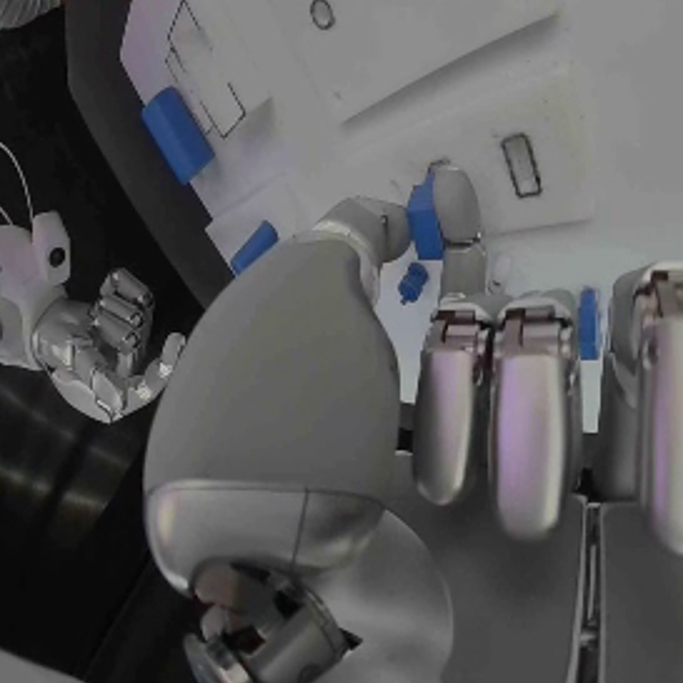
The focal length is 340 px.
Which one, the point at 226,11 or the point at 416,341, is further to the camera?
the point at 416,341

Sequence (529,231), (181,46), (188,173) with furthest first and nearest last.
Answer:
1. (188,173)
2. (181,46)
3. (529,231)

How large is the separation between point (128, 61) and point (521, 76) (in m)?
0.332

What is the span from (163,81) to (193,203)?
129 mm

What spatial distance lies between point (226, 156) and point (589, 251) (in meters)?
0.247

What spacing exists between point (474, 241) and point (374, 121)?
0.067m

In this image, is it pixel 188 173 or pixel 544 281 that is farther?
pixel 188 173

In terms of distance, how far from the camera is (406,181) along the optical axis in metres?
0.145

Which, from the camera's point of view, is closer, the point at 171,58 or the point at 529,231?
the point at 529,231

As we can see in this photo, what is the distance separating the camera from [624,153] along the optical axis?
3.25 inches

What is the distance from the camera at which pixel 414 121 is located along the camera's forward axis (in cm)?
12.7

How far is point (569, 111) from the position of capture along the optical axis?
0.269 feet

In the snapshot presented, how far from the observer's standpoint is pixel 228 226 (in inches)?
10.97

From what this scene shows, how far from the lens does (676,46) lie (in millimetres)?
49

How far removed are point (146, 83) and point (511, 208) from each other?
312 mm

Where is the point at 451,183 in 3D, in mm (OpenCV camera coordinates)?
(40, -47, 113)

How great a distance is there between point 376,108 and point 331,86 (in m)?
0.023

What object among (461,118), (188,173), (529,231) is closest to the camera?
(461,118)

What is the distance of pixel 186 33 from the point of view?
15.5 centimetres

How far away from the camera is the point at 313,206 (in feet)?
0.689

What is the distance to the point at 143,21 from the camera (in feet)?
0.629

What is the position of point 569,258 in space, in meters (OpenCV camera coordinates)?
(0.104, -0.028, 0.127)

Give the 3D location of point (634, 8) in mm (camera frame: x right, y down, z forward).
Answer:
(87, -78, 52)
